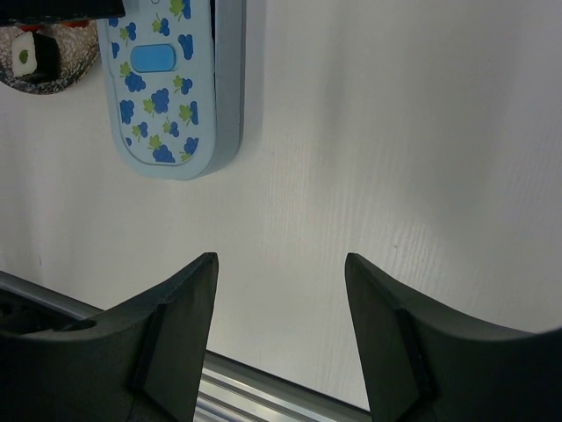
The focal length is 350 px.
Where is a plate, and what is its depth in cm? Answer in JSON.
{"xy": [79, 47], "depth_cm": 34.0}
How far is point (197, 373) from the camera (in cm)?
11.6
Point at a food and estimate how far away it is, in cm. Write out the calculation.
Pixel: (36, 56)
Endpoints: (35, 32), (35, 83)
Size in the image = 83 - 32 = 51 px
True size: about 4.8 cm
Depth = focal length * true size / size in the image = 350 * 4.8 / 51 = 32.9 cm
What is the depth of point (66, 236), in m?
0.44
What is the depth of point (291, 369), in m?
0.35
